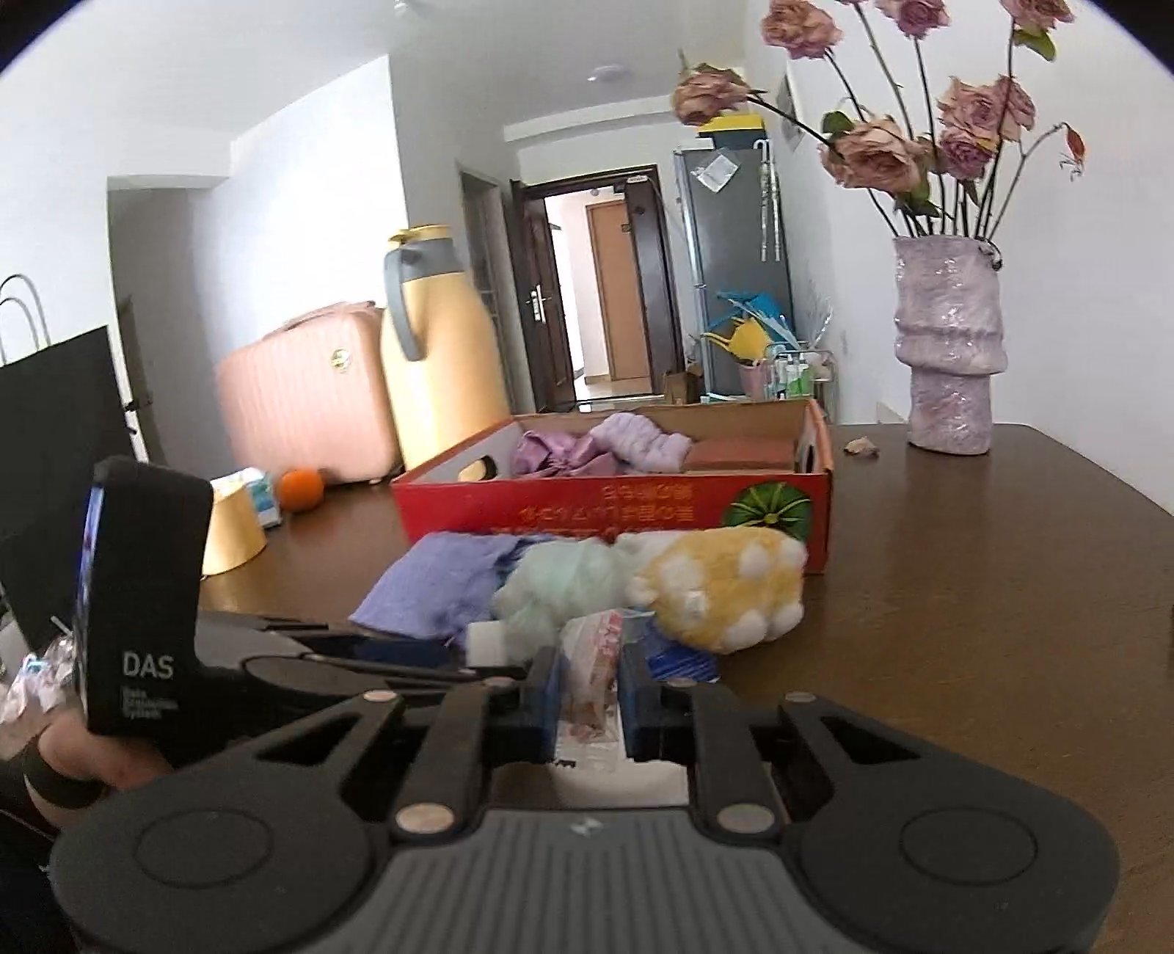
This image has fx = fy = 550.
In the real world, how wide is the yellow plush?
(A) 86 mm (B) 54 mm
(B) 54 mm
whats closer to the camera the yellow plush or the red box
(A) the red box (B) the yellow plush
(B) the yellow plush
The yellow plush at (727, 588) is how far from the yellow jug at (442, 359)?
(A) 449 mm (B) 952 mm
(A) 449 mm
